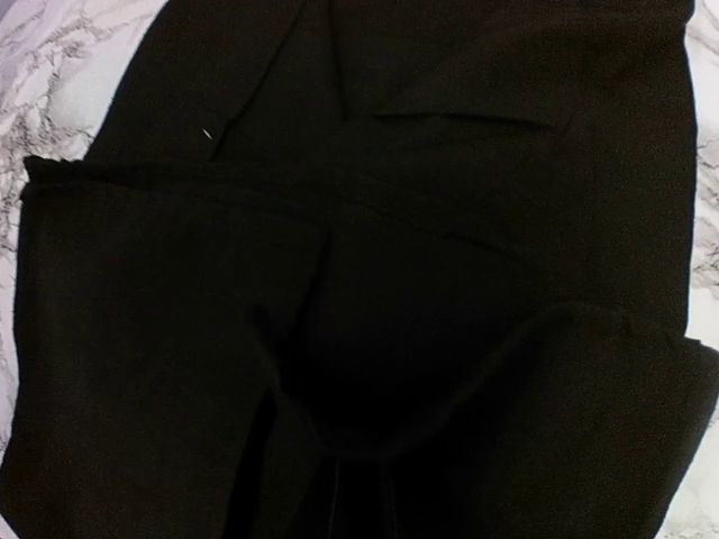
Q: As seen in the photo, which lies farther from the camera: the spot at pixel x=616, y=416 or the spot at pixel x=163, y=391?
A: the spot at pixel x=163, y=391
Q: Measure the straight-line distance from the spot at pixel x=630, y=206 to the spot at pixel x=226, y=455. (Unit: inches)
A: about 6.1 inches
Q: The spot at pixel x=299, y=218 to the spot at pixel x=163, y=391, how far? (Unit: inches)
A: about 2.9 inches
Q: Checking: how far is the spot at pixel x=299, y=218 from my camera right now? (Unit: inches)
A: about 4.5 inches
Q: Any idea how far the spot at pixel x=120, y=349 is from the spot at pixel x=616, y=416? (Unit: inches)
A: about 6.6 inches
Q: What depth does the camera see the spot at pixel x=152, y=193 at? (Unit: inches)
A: about 4.9 inches
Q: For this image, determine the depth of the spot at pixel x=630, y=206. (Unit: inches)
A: about 4.1 inches
